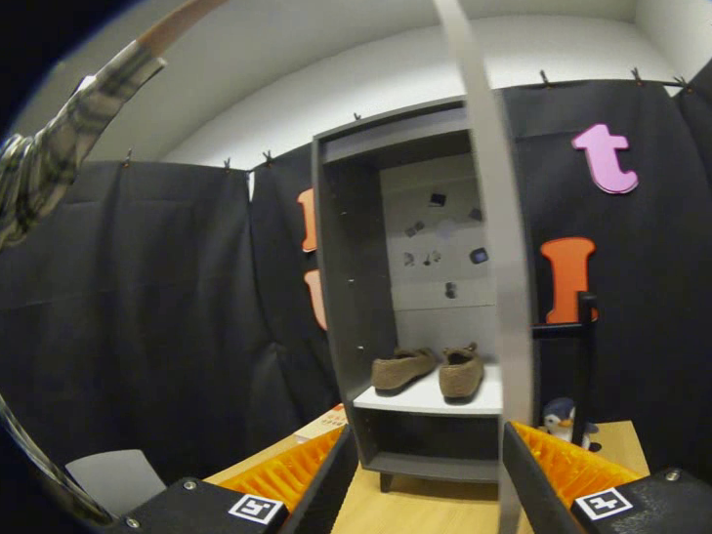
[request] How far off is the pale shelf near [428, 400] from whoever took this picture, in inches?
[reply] Roughly 21.1in
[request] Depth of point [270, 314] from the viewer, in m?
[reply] Roughly 1.350m
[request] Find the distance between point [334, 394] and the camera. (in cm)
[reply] Roughly 120.5cm
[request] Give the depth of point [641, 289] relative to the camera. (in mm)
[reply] Roughly 631mm
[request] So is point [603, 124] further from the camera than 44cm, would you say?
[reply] Yes
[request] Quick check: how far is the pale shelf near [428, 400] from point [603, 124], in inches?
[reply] Roughly 40.9in
